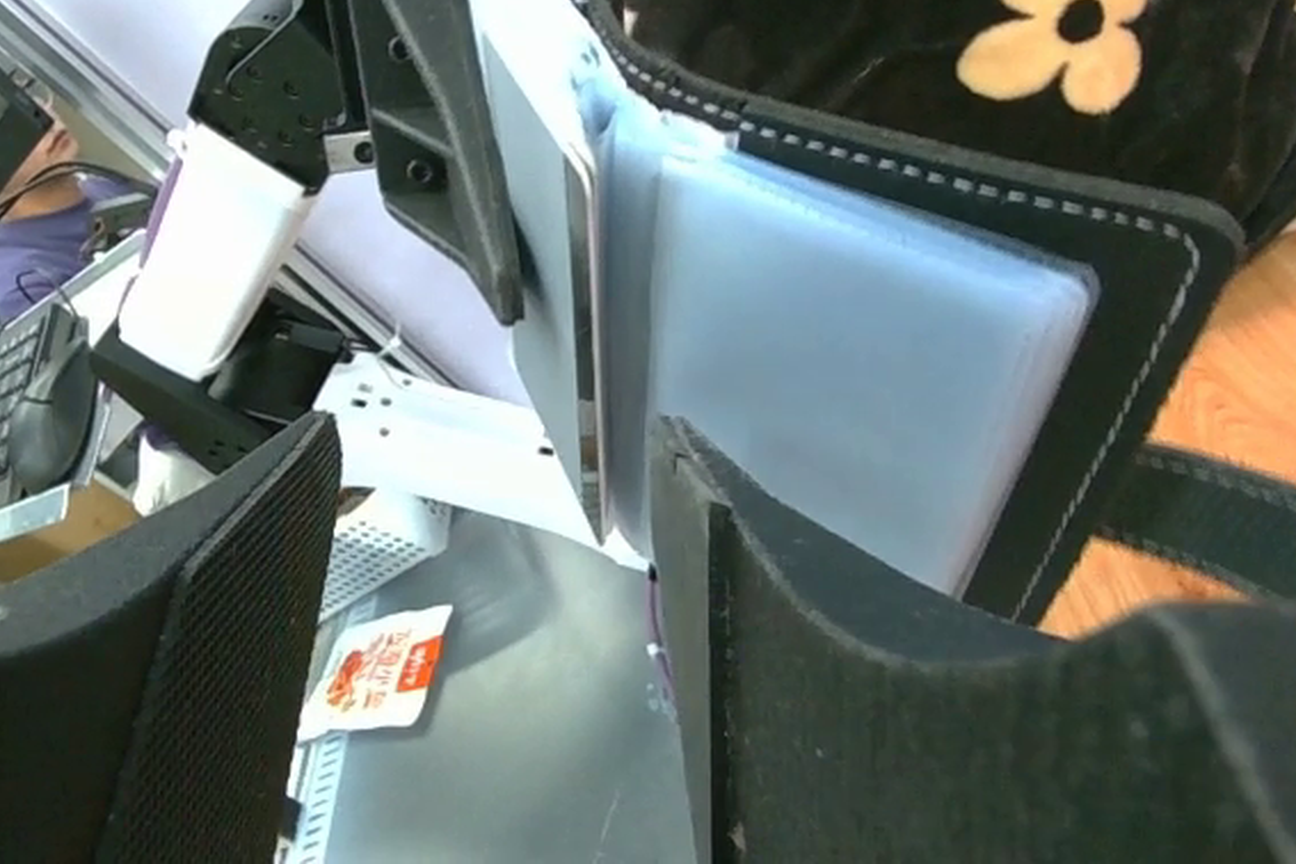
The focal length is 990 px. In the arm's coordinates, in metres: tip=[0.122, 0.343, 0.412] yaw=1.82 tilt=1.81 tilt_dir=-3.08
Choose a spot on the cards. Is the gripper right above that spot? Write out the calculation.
Cards: pixel (853, 337)
Where the gripper would land: below the image
Gap right in the image ≈ 0.053 m
Gap up in the image ≈ -0.012 m, after correcting for the viewing angle (in raw pixels, the point is above the landing spot)
Image right, in the arm's axes = (cos(yaw), sin(yaw)) = (cos(1.82), sin(1.82)) = (-0.247, 0.969)
Image up, in the arm's axes = (-sin(yaw), cos(yaw)) = (-0.969, -0.247)
Move = gap right * image right + gap up * image up = 0.053 * (-0.247, 0.969) + (-0.012) * (-0.969, -0.247) = (-0.001, 0.054) m
Target = tip + move = (0.122, 0.343) + (-0.001, 0.054) = (0.121, 0.397) m
Distance to move = sqrt((-0.001)^2 + 0.054^2) = 0.054 m
Lined up (within 0.02 m)? 0.054 >= 0.02, so no
